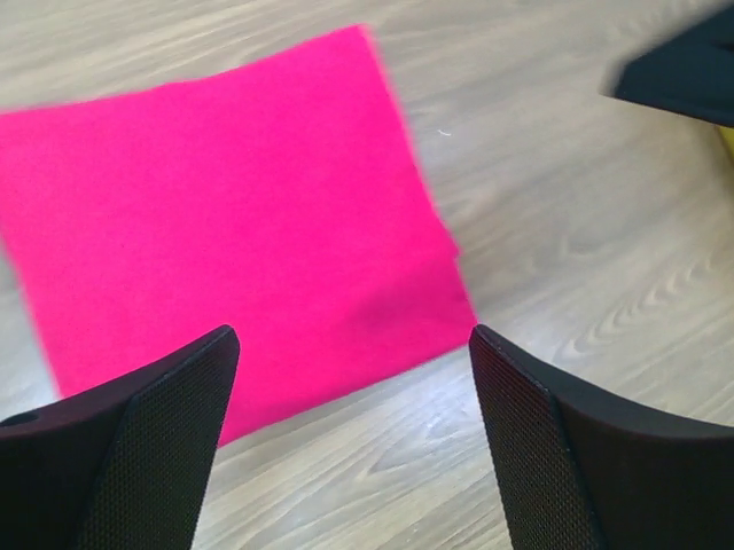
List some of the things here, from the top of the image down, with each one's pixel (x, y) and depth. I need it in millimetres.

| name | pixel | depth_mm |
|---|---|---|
| dark teal object | [690, 72] | 154 |
| bright pink cloth | [281, 199] | 297 |

